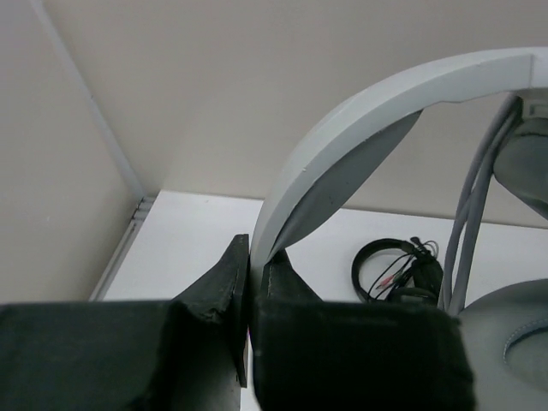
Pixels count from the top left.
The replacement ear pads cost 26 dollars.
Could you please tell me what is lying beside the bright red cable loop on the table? The cable loop is black, not red.
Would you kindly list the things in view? Headphones, dark gripper fingers, a coiled cable, a white table and walls.
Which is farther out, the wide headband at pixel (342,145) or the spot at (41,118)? the spot at (41,118)
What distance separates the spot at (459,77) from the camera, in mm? 81 mm
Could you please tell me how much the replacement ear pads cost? 26 dollars
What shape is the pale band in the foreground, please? It is a curved arc.
